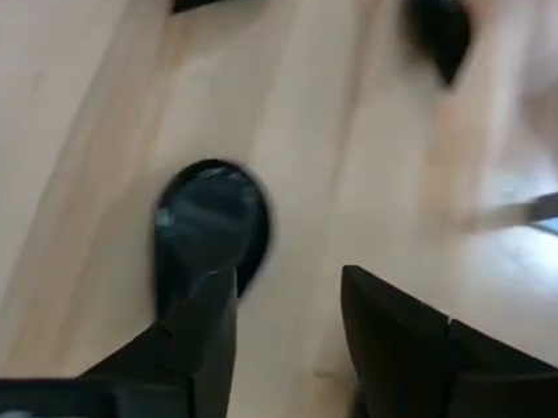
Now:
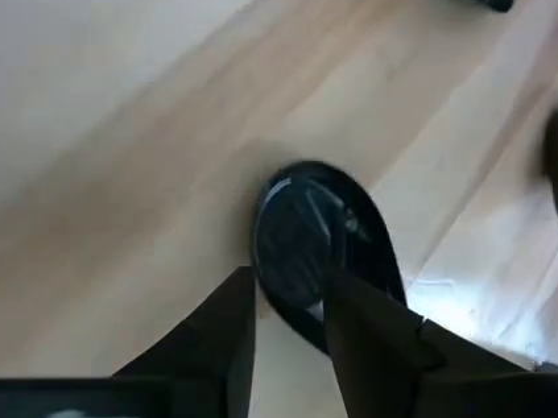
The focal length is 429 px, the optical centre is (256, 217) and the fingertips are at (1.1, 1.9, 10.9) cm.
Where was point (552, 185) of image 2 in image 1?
[432, 57]
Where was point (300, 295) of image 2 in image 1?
[236, 259]
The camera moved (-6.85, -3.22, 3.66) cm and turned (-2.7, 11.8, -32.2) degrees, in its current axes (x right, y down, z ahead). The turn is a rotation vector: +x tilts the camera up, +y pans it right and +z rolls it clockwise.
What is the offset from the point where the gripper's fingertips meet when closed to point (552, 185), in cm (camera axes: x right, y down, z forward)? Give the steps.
Match in image 1: (432, 57)
Lens distortion: small
With the camera's turn undone = (432, 57) rotated by (2.7, -11.8, 32.2) degrees = (399, 136)
Disparity in x = 399 − 552 = -153 px
Pixels from centre = 399 − 256 = 143 px
Depth = (focal length × move right − pixels from centre × move ahead) / disparity = (429 × (-6.85) − 143 × 3.66) / (-153) = (-2938.65 − 523.38) / (-153) = -3462.03 / (-153) = 22.6 cm
Right of the camera ≈ 15.8 cm
Down from the camera ≈ -1.7 cm
From the fingertips = (right, down, depth) − fingertips = (15.8, -1.7, 22.6) − (1.1, 1.9, 10.9) = (14.7, -3.6, 11.7) cm
If I closed now, would that point be between the fingertips? no
